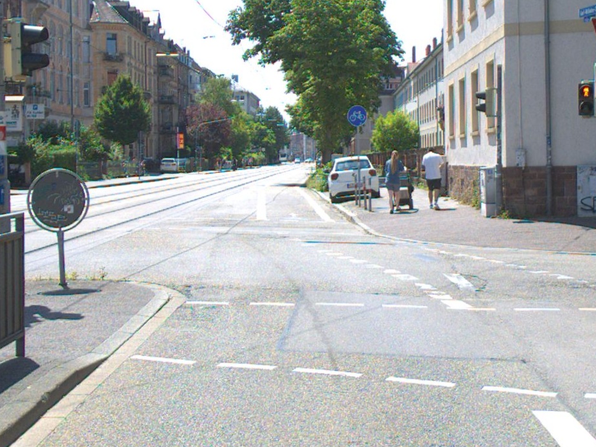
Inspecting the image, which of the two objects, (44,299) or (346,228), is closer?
(44,299)

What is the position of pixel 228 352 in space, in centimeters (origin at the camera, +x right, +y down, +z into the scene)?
(-56, 99, 853)

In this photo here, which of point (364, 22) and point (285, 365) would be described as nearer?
point (285, 365)

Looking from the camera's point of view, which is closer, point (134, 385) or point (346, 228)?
point (134, 385)

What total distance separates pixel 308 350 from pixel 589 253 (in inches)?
403

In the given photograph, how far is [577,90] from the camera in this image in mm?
22536

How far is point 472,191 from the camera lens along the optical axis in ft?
91.4

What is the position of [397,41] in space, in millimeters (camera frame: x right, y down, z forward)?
(5972, -10436, 62261)

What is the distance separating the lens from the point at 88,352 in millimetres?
8311

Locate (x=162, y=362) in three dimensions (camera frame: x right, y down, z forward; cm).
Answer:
(-102, 100, 800)

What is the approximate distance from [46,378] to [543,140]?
17.6 metres

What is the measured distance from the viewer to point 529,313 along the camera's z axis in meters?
10.6

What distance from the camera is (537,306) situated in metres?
11.1

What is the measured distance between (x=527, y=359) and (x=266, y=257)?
7.89 metres

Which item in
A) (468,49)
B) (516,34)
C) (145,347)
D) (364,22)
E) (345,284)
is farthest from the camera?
(364,22)

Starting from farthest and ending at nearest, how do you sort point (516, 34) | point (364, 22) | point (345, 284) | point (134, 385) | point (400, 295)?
point (364, 22) → point (516, 34) → point (345, 284) → point (400, 295) → point (134, 385)

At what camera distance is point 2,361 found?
745 centimetres

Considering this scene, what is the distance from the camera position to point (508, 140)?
75.7 ft

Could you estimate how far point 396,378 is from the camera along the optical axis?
7559mm

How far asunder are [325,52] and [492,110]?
87.8 ft

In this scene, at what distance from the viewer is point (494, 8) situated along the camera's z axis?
2434 centimetres

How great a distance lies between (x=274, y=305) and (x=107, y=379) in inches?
147

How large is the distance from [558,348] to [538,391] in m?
1.72
